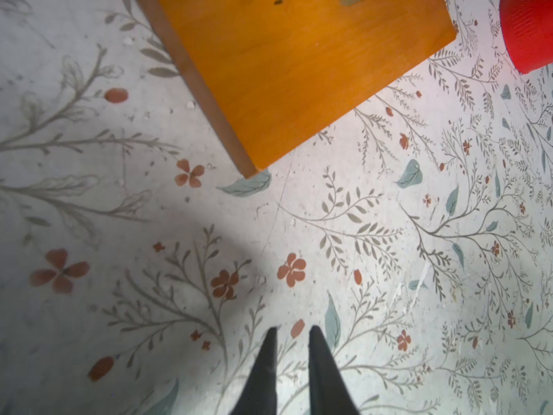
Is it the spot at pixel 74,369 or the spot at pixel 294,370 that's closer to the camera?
spot at pixel 74,369
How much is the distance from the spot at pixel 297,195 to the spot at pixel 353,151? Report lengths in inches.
2.1
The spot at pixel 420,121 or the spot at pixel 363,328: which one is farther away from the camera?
spot at pixel 420,121
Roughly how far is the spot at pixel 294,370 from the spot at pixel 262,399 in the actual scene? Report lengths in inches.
2.8
